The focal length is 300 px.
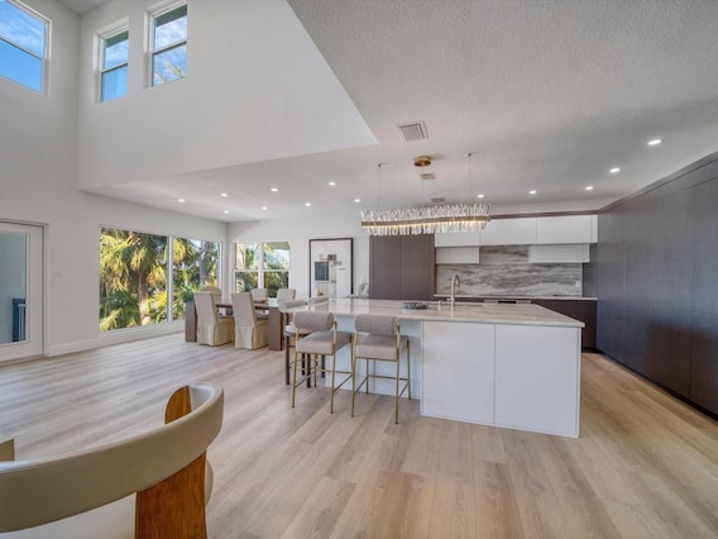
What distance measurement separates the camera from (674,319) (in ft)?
9.94

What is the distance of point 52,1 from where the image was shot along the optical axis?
4991 mm

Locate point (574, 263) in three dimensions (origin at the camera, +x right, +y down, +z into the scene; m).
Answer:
(3.96, -0.10, 5.23)

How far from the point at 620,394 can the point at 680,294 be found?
1.23m

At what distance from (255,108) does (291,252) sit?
3.99 m

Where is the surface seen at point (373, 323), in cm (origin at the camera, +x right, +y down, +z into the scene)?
(15, 50, 273)

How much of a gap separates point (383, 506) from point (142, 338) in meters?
6.25

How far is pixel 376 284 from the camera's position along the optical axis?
596cm

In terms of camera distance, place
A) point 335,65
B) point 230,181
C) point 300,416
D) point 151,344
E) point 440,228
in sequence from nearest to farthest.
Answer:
point 335,65
point 300,416
point 440,228
point 230,181
point 151,344

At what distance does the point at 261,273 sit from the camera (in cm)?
796

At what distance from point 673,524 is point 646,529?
172 millimetres

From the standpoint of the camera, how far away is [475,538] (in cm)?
146

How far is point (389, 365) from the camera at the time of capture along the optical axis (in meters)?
3.29

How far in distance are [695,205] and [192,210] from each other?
26.3 ft

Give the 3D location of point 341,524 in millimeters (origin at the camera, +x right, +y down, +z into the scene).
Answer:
(-83, 1349, 1577)

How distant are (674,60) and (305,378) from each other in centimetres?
397

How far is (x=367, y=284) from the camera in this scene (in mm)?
6545

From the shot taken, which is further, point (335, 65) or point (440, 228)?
point (440, 228)

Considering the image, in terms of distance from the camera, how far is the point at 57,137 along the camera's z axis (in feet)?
16.3

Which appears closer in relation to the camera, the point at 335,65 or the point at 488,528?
the point at 488,528

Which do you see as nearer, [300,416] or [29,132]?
[300,416]

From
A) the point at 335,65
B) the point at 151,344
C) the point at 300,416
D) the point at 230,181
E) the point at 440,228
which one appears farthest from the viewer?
the point at 151,344

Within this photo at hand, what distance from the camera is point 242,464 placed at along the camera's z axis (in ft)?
6.86
